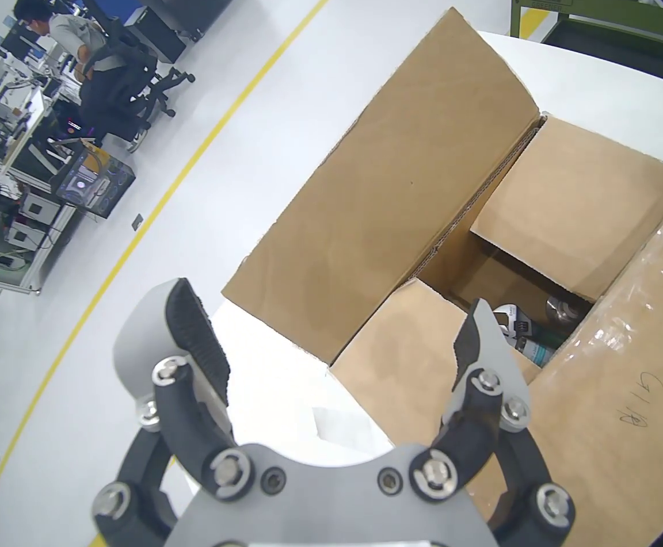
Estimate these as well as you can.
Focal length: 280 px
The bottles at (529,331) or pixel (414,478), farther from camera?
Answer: The bottles at (529,331).
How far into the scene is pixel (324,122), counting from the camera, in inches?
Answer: 59.2 in.
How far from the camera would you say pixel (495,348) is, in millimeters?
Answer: 93 mm.
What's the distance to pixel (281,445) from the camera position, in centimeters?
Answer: 42.5 cm.
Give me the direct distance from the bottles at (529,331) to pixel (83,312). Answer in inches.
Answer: 109.1 in.
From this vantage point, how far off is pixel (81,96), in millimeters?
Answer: 2028 mm.
